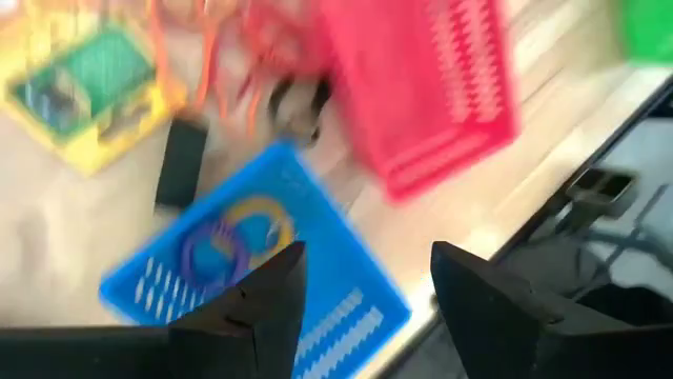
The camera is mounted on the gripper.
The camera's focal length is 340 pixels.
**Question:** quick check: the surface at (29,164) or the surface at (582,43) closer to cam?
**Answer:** The surface at (29,164) is nearer the lens.

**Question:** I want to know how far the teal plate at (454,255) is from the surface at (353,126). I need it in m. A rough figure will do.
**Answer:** I'd need a view that shows the teal plate, and this one doesn't.

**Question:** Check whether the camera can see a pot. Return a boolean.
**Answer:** false

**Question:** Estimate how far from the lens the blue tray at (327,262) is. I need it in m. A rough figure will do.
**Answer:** Somewhere near 0.26 m.

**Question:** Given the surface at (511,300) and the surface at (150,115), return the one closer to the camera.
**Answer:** The surface at (511,300) is the nearer one.

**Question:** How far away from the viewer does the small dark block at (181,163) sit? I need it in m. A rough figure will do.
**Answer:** 0.19 m or so.

